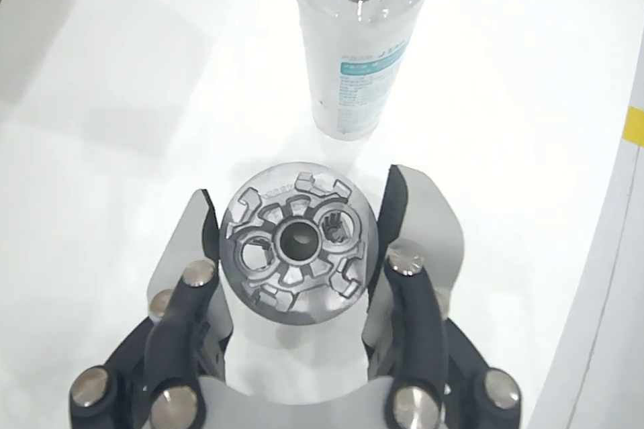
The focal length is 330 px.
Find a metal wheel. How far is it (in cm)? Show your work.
Location: (297, 241)
Edges: (298, 162), (298, 324)
Apparent size = 324 − 162 = 162 px
True size ≈ 5.3 cm
Depth = focal length × true size ÷ apparent size = 330 × 5.3 ÷ 162 = 10.8 cm
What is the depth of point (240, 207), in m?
0.112
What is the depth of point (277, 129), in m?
0.183
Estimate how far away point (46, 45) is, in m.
0.207
